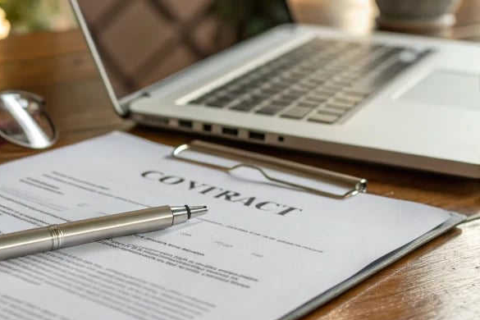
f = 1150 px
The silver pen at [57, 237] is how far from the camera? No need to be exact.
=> 547 mm
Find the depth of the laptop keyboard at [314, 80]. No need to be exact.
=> 781 mm
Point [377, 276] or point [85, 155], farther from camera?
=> point [85, 155]
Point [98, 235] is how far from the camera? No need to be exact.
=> 558 mm
